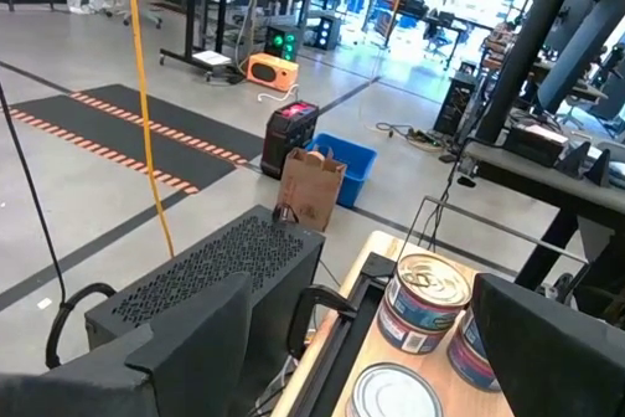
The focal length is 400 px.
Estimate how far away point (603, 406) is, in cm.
6.3
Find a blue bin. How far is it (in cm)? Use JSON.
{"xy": [356, 155], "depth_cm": 266.6}
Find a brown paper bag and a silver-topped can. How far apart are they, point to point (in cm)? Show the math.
Brown paper bag: pixel (313, 175), depth ~ 202.4 cm
Silver-topped can: pixel (394, 415), depth ~ 35.4 cm
Offset across the image ~ 44.2 cm
Depth offset = 202.4 - 35.4 = 167.0 cm
Straight-line distance = sqrt(offset across the image**2 + depth offset**2) = sqrt(44.2**2 + 167.0**2) = 172.8 cm
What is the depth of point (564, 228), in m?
1.170
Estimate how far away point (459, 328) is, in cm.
45.7
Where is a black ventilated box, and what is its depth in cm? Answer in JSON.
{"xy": [263, 247], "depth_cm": 105.9}
